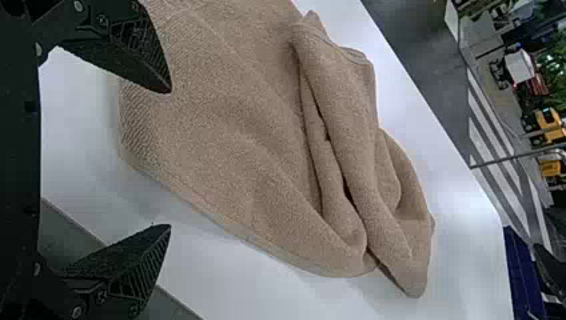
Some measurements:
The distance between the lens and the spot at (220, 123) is 243 mm.
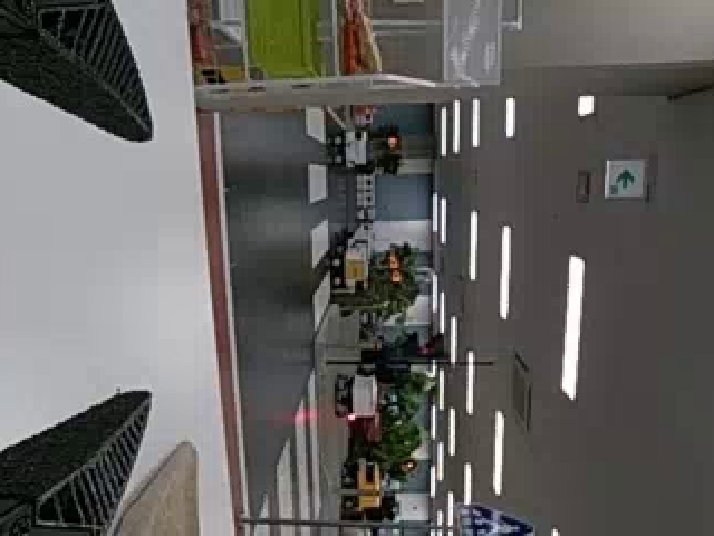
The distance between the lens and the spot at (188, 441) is 614 mm.
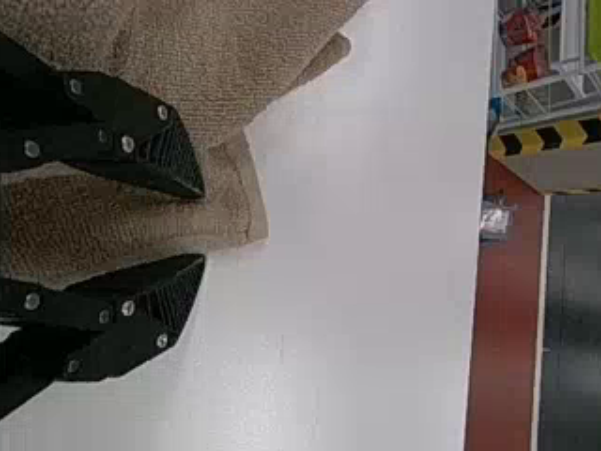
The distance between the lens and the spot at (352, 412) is 273 mm.
